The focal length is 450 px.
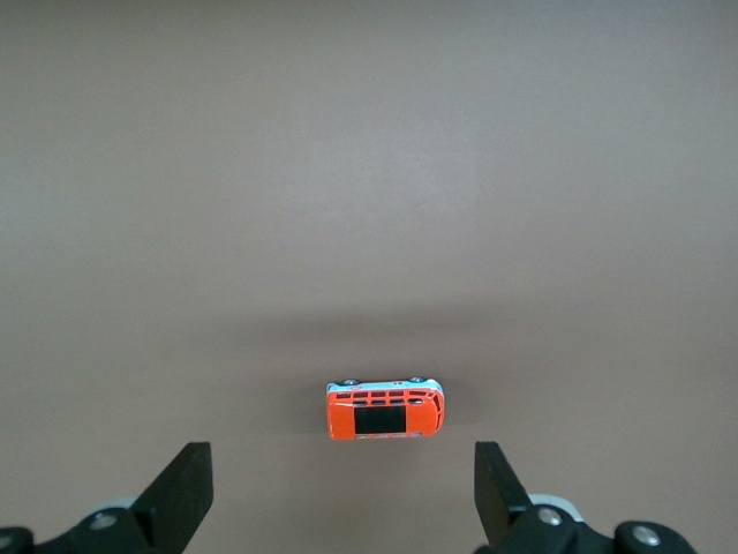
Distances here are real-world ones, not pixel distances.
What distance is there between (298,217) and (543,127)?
272 millimetres

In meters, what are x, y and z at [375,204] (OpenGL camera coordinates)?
(0.003, 0.081, -0.470)

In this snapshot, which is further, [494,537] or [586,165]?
[586,165]

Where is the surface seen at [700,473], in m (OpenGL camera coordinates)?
(0.367, -0.215, -0.496)

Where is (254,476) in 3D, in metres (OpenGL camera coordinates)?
(-0.134, -0.219, -0.503)

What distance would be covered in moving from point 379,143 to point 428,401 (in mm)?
265

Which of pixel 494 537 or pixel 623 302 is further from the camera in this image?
pixel 623 302

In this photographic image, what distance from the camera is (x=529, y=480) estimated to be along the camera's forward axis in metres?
0.50

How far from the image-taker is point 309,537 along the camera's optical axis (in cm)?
50.9

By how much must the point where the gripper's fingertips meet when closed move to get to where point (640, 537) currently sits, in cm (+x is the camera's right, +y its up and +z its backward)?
(6.8, 0.8, 7.0)

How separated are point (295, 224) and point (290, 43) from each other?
0.18m

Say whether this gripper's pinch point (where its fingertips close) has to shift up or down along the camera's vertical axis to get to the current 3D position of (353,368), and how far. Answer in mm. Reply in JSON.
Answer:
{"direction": "down", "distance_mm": 32}

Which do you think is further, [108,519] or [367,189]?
[367,189]

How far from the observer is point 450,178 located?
0.47m

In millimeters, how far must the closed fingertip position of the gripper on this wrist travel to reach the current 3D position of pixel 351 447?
355

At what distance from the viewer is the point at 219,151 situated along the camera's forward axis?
1.529 ft

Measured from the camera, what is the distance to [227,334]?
0.49 metres

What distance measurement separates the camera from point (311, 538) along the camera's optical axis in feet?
1.67

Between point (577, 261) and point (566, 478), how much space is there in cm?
24.4

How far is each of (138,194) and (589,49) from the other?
1.612 feet

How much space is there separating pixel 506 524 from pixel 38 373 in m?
0.56

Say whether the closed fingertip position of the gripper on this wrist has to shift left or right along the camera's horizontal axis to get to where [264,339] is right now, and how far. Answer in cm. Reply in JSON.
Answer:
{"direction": "left", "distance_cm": 10.7}

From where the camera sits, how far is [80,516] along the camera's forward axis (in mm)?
509

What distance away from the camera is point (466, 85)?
17.96 inches

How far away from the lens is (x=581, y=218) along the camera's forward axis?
1.539ft
